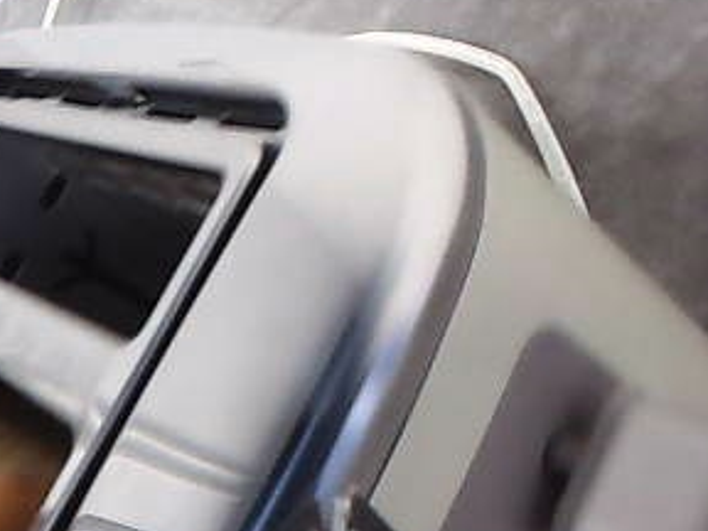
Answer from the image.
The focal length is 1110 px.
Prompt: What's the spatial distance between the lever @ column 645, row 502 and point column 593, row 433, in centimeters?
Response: roughly 1.6 cm

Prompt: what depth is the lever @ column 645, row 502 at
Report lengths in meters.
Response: roughly 0.166 m

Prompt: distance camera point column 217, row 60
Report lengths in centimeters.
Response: roughly 22.1 cm

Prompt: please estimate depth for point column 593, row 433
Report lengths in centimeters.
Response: roughly 17.8 cm

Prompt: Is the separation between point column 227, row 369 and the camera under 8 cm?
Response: nope

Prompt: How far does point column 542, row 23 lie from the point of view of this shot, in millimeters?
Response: roughly 451 mm

